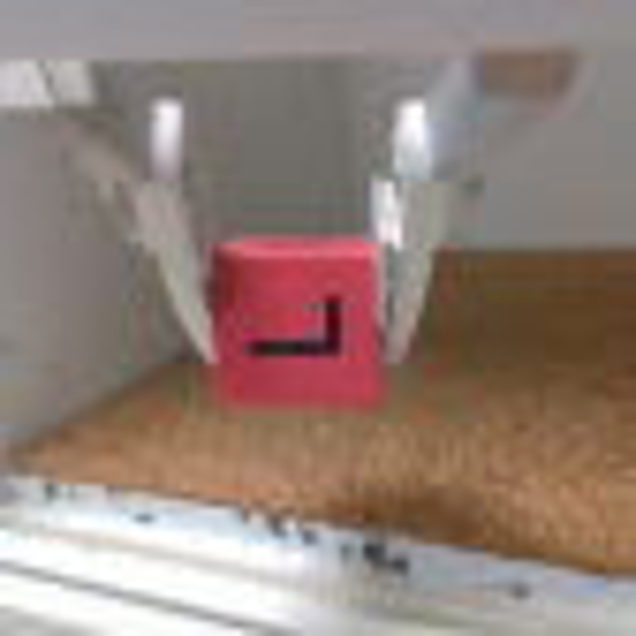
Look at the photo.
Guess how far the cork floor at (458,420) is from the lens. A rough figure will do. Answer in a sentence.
It's about 27 centimetres away.
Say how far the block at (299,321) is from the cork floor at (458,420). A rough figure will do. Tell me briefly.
Roughly 11 centimetres.
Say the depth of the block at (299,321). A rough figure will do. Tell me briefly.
About 18 centimetres from the camera.
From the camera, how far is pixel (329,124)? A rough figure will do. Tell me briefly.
Around 48 centimetres.
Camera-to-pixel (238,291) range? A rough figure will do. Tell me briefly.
Roughly 18 centimetres from the viewpoint.
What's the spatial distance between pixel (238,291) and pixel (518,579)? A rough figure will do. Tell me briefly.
Around 10 centimetres.
